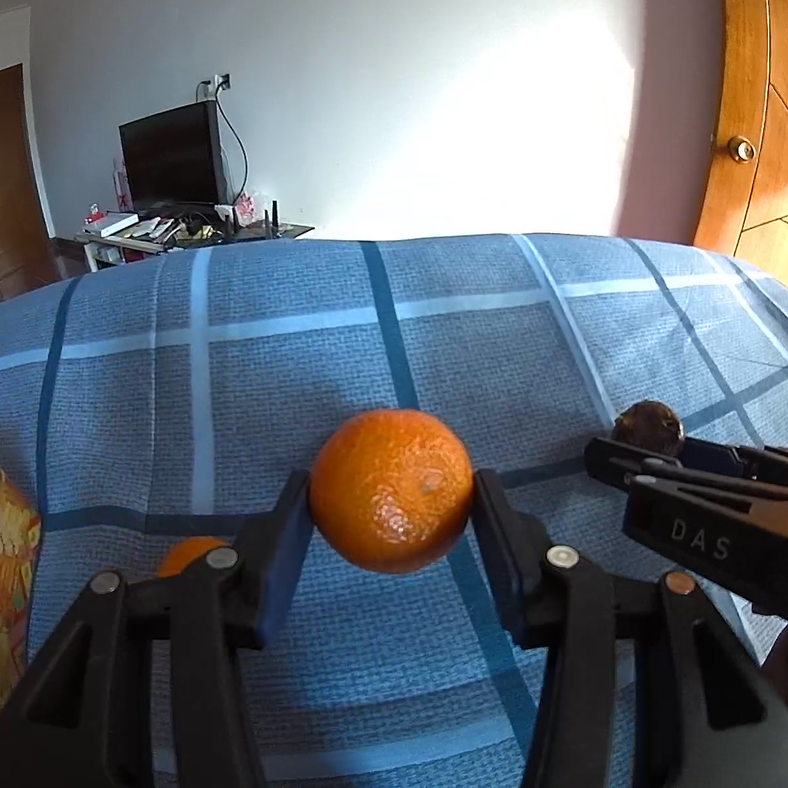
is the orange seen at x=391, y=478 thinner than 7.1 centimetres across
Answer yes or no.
Yes

